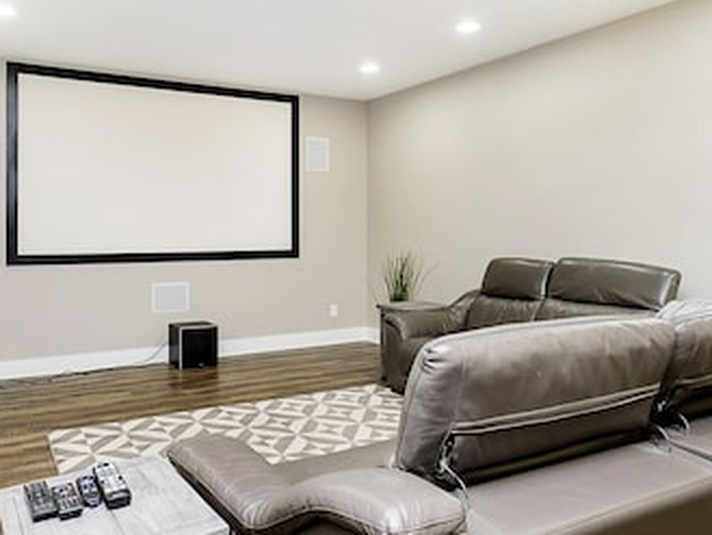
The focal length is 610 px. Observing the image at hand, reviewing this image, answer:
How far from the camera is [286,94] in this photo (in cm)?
631

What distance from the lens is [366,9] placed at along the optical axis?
396cm

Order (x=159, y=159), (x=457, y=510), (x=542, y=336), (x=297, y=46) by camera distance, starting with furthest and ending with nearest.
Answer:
(x=159, y=159) → (x=297, y=46) → (x=542, y=336) → (x=457, y=510)

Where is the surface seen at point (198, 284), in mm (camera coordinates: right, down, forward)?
(-1567, 157, 5901)

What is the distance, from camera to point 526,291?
4656 millimetres

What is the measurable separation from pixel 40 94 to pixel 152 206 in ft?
4.52

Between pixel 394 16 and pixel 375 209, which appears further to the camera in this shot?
pixel 375 209

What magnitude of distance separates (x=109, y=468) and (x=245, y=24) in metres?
3.39

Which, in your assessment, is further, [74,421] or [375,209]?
[375,209]

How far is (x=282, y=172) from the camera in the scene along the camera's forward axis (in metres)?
6.35

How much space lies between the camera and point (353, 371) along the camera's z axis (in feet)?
18.1

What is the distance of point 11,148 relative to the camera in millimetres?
4846

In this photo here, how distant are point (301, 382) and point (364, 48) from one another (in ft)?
9.08

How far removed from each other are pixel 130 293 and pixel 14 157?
1563 millimetres

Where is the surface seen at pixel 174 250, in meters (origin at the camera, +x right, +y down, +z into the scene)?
(-1.77, -0.18, 5.76)

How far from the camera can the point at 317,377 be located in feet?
17.3

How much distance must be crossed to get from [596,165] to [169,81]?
381cm

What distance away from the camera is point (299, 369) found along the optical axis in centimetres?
555

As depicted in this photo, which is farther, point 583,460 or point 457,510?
point 583,460

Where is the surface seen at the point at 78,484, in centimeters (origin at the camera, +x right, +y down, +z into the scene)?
(-70, 54, 153)

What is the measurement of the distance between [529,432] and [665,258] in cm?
326

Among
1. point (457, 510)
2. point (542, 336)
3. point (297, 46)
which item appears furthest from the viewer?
point (297, 46)

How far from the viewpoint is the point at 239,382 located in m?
5.05
